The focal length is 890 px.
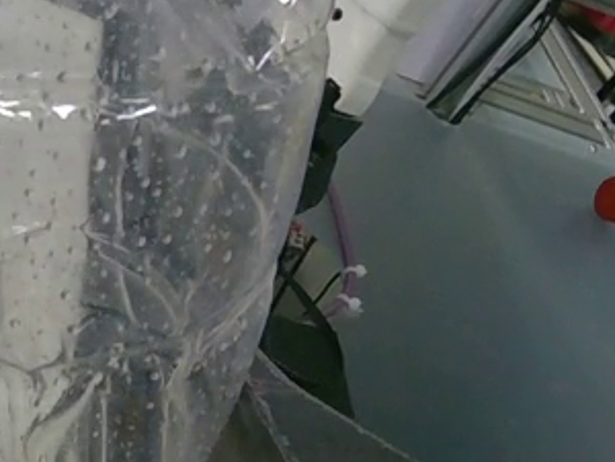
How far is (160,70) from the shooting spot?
0.264ft

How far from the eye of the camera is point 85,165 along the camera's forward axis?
0.259 ft

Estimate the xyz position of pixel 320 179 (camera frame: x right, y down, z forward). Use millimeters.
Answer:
(5, -29, 515)

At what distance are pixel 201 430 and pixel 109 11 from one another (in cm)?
4.5

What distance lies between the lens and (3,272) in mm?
78

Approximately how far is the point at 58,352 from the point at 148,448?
1.5 cm

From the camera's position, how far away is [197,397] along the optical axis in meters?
0.093

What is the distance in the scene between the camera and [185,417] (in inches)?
3.65

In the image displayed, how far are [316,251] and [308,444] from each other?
54.5cm

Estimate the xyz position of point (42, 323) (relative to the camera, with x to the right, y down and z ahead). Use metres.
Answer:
(-0.025, 0.009, 0.081)

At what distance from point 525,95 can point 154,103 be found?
3.138 feet

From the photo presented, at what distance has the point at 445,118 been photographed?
870mm

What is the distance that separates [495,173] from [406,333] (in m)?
0.265

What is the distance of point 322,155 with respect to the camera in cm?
49.0

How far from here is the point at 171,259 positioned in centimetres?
8.6

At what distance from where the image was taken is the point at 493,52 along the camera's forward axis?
32.45 inches

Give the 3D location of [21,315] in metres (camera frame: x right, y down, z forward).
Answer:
(-0.027, 0.008, 0.080)
